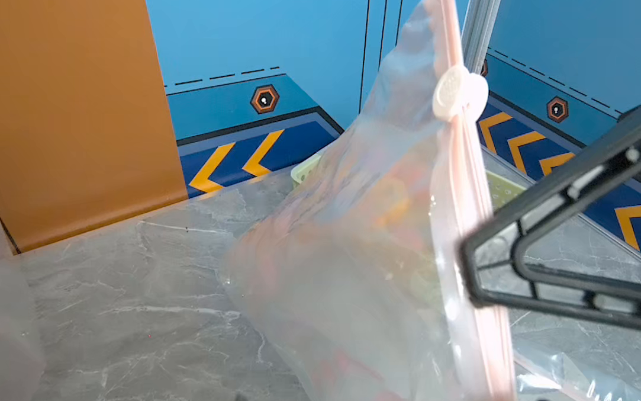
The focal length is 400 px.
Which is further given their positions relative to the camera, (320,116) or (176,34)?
(320,116)

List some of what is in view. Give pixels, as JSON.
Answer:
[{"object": "pink-zip bag", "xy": [362, 280]}]

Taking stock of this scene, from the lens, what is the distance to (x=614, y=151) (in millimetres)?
84

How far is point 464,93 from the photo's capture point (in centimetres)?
11.2

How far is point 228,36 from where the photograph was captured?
0.562 m

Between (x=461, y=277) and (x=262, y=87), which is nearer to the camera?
(x=461, y=277)

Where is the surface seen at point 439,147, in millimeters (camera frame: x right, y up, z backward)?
(36, 15, -115)

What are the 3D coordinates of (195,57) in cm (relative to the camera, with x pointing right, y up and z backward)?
(-15.5, 17.4, -55.6)

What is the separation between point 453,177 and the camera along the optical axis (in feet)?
0.357

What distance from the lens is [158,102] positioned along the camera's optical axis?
56.3 centimetres

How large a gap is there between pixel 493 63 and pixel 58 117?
0.727 m

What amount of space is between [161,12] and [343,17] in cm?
25.9

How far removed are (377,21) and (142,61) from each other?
0.362 meters

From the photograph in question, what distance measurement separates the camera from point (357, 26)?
0.652 meters

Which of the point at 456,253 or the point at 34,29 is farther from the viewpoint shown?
the point at 34,29

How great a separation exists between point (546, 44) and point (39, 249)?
827mm

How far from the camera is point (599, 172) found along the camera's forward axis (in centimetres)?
8.9

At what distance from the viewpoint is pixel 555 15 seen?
0.640 m
